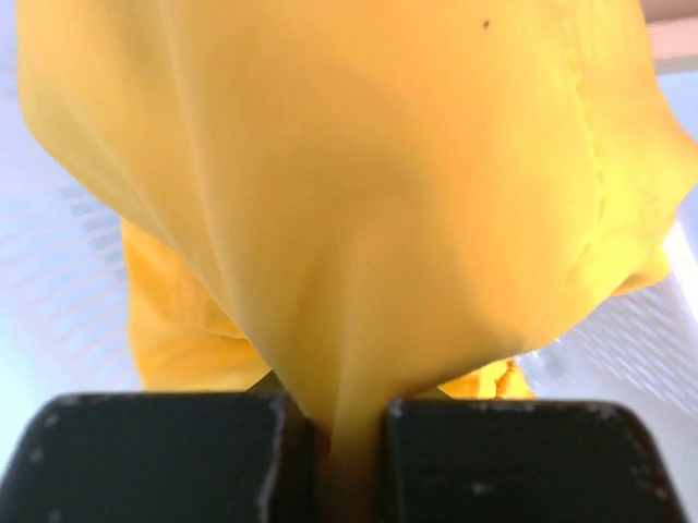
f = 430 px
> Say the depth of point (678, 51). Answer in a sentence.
The distance between the camera and point (678, 51) comes out to 19.2 centimeters.
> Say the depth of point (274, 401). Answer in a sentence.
The distance between the camera and point (274, 401) comes out to 3.5 centimeters.
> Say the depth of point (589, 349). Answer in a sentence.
The distance between the camera and point (589, 349) comes out to 27.6 centimeters.
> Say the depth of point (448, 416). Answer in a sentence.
The distance between the camera and point (448, 416) comes out to 3.3 centimeters.
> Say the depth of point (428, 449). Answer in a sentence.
The distance between the camera and point (428, 449) comes out to 3.2 centimeters.
